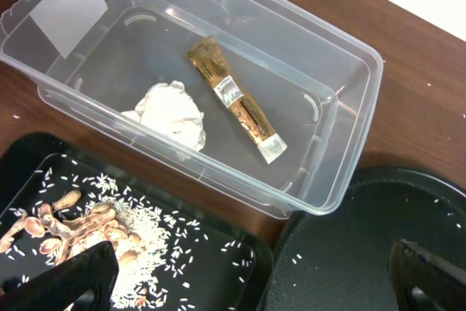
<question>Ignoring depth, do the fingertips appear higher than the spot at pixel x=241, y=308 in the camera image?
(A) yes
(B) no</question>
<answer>A</answer>
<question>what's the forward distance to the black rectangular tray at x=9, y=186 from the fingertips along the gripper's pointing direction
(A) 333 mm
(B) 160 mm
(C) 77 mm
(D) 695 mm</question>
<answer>B</answer>
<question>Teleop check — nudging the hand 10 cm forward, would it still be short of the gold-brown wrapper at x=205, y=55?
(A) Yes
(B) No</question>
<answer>A</answer>
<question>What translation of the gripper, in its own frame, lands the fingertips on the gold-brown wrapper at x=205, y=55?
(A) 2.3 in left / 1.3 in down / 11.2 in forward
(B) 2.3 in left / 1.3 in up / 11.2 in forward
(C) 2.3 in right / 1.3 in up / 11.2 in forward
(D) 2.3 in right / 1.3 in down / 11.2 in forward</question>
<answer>B</answer>
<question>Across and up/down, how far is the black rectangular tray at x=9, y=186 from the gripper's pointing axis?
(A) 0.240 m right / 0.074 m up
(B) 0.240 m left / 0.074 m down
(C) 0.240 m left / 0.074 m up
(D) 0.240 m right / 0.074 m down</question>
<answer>B</answer>
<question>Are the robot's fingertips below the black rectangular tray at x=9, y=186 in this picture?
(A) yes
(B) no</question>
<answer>A</answer>
